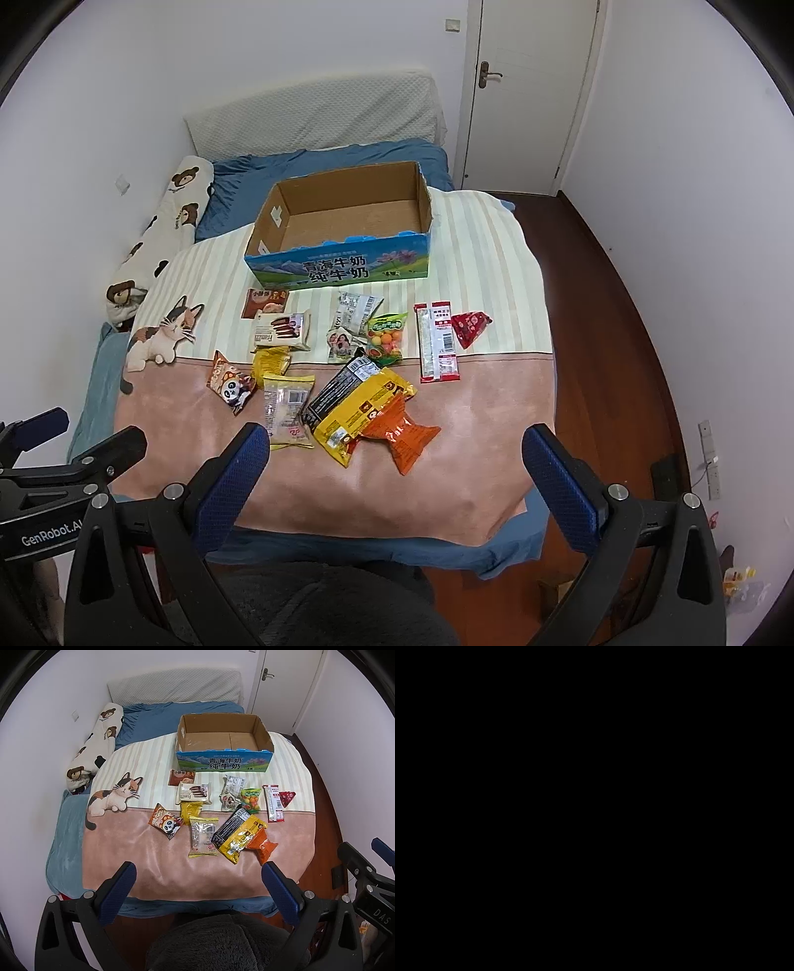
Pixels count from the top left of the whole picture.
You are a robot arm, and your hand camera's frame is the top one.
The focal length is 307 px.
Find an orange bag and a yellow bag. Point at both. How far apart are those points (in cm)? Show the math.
Orange bag: at (401, 432), depth ≈ 45.0 cm
Yellow bag: at (361, 412), depth ≈ 46.4 cm
Difference across the image ≈ 6.8 cm
Depth difference = 46.4 - 45.0 = 1.4 cm
Straight-line distance = √(difference across the image² + depth difference²) = √(6.8² + 1.4²) = 6.9 cm
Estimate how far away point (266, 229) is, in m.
0.57
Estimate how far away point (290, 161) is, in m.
1.51
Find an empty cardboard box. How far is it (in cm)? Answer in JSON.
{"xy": [343, 262], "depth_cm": 51.9}
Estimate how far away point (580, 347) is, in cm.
140.2
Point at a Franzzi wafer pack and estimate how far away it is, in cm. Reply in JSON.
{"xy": [283, 330], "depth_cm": 52.2}
